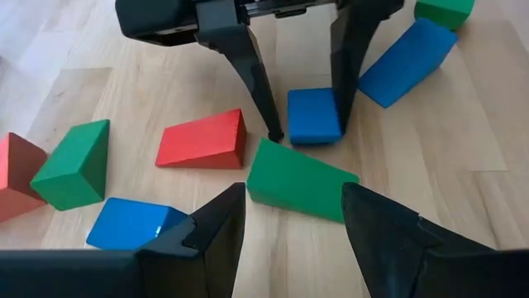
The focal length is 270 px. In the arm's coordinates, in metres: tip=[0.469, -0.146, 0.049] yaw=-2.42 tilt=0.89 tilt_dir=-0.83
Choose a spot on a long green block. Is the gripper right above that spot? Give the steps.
Long green block: at (294, 183)
Going straight down, the gripper lands at: (288, 230)
Offset right in the picture ~ 0.004 m
Offset up in the picture ~ 0.022 m
Picture right, in the arm's axes = (cos(yaw), sin(yaw)) = (cos(-2.42), sin(-2.42)) = (-0.751, -0.661)
Picture up, in the arm's axes = (-sin(yaw), cos(yaw)) = (0.661, -0.751)
Move = offset right * picture right + offset up * picture up = 0.004 * (-0.751, -0.661) + 0.022 * (0.661, -0.751) = (0.012, -0.019) m
Goal = tip + move = (0.469, -0.146) + (0.012, -0.019) = (0.481, -0.165) m
Length of the move = sqrt(0.012**2 + (-0.019)**2) = 0.022 m
Lined up (within 0.02 m)? 0.022 >= 0.02, so no
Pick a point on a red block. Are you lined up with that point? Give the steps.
Red block: at (202, 143)
Going straight down, the gripper lands at: (288, 230)
Offset right in the picture ~ -0.050 m
Offset up in the picture ~ 0.048 m
Picture right, in the arm's axes = (cos(yaw), sin(yaw)) = (cos(-2.42), sin(-2.42)) = (-0.751, -0.661)
Picture up, in the arm's axes = (-sin(yaw), cos(yaw)) = (0.661, -0.751)
Move = offset right * picture right + offset up * picture up = -0.050 * (-0.751, -0.661) + 0.048 * (0.661, -0.751) = (0.069, -0.003) m
Goal = tip + move = (0.469, -0.146) + (0.069, -0.003) = (0.538, -0.149) m
Length of the move = sqrt(0.069**2 + (-0.003)**2) = 0.069 m
Lined up (within 0.02 m)? 0.069 >= 0.02, so no
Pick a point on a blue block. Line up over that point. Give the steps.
Blue block: at (414, 57)
Going straight down, the gripper lands at: (288, 230)
Offset right in the picture ~ 0.091 m
Offset up in the picture ~ 0.109 m
Picture right, in the arm's axes = (cos(yaw), sin(yaw)) = (cos(-2.42), sin(-2.42)) = (-0.751, -0.661)
Picture up, in the arm's axes = (-sin(yaw), cos(yaw)) = (0.661, -0.751)
Move = offset right * picture right + offset up * picture up = 0.091 * (-0.751, -0.661) + 0.109 * (0.661, -0.751) = (0.004, -0.142) m
Goal = tip + move = (0.469, -0.146) + (0.004, -0.142) = (0.473, -0.288) m
Length of the move = sqrt(0.004**2 + (-0.142)**2) = 0.142 m
Lined up to begin with (within 0.02 m)? 0.142 >= 0.02, so no
